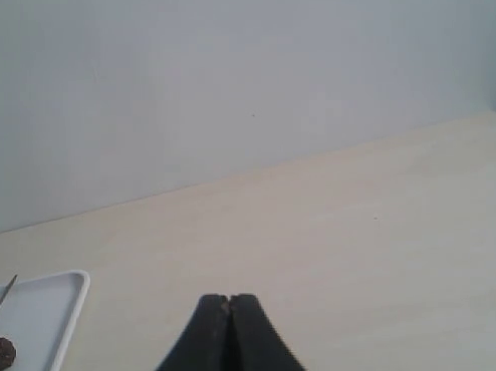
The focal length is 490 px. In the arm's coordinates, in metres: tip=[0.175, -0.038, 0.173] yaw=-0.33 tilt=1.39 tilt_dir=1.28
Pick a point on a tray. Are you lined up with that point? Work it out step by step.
Tray: at (59, 353)
Where the gripper would land, going straight down: below the picture
Offset right in the picture ≈ -0.190 m
Offset up in the picture ≈ 0.208 m
Picture right, in the arm's axes = (cos(yaw), sin(yaw)) = (cos(-0.33), sin(-0.33)) = (0.946, -0.324)
Picture up, in the arm's axes = (-sin(yaw), cos(yaw)) = (0.324, 0.946)
Move = offset right × picture right + offset up × picture up = -0.190 × (0.946, -0.324) + 0.208 × (0.324, 0.946) = (-0.112, 0.258) m
Goal = tip + move = (0.175, -0.038) + (-0.112, 0.258) = (0.063, 0.220) m
Length of the move = √((-0.112)² + 0.258²) = 0.281 m
Lined up (within 0.02 m)? 0.281 ≥ 0.02, so no
